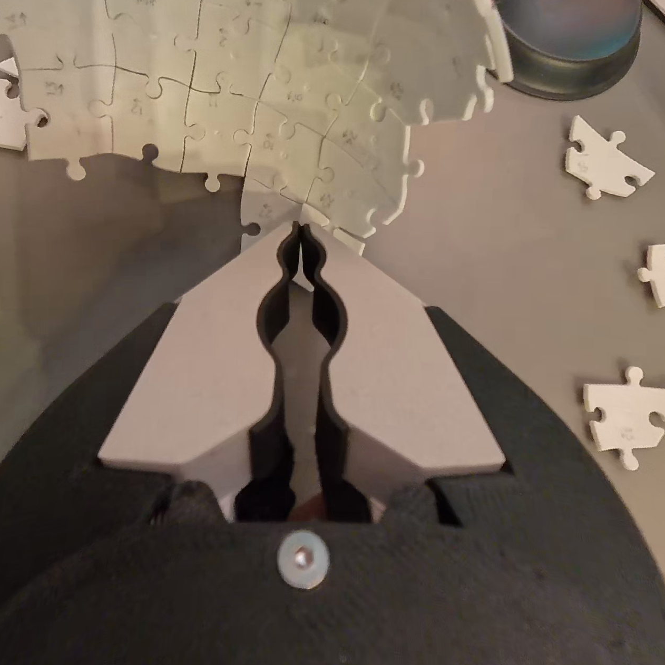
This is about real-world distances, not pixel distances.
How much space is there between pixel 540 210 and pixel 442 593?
16.4cm

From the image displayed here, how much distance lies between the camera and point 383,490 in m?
0.076

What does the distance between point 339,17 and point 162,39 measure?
5.6 cm

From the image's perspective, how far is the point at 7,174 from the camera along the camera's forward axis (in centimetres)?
14.0

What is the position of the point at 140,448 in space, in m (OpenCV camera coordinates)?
(-0.030, 0.017, 0.067)

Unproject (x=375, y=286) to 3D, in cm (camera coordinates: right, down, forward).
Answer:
(1.0, -1.2, 10.2)

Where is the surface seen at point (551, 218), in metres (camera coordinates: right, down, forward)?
(0.089, -0.048, 0.176)

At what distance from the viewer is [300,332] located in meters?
0.156

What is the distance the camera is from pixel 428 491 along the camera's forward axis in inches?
2.59

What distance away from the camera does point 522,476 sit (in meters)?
0.069

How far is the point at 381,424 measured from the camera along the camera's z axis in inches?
2.91

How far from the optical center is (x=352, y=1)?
4.16 inches

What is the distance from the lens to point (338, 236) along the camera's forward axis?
147 millimetres

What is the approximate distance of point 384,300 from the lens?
0.323 ft
